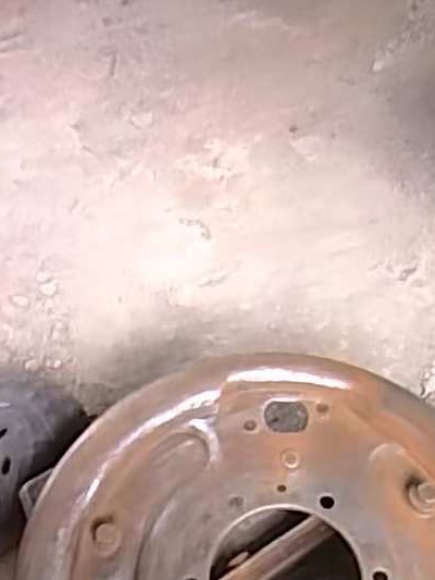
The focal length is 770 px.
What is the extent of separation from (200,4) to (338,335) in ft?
1.49

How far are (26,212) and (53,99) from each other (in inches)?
6.13

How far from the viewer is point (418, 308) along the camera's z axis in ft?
2.19

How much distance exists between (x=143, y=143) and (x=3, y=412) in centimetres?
35.5

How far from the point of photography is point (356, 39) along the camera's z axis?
86.5 cm

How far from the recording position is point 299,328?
679 millimetres

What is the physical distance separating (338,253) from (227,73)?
0.26 meters

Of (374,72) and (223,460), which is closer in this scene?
(223,460)

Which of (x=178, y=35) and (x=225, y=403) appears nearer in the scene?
(x=225, y=403)

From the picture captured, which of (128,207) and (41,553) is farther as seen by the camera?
(128,207)

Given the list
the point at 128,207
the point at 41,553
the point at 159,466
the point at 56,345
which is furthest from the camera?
the point at 128,207

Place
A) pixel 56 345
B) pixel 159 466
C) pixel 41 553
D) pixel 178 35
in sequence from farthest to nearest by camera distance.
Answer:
pixel 178 35 > pixel 56 345 > pixel 159 466 > pixel 41 553

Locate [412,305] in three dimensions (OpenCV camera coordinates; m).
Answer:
(0.172, 0.013, 0.670)

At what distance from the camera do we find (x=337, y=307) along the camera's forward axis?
2.240 ft

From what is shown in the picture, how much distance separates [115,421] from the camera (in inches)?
19.08

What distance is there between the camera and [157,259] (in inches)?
28.93

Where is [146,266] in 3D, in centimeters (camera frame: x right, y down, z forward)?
(-6.3, -2.0, 72.9)

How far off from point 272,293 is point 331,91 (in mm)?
244

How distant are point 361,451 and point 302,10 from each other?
0.59 metres

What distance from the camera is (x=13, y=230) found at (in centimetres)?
74.6

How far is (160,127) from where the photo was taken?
2.704 ft

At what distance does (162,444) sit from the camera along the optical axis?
485 mm

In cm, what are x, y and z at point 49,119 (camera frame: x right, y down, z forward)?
(-16.5, -16.7, 83.5)
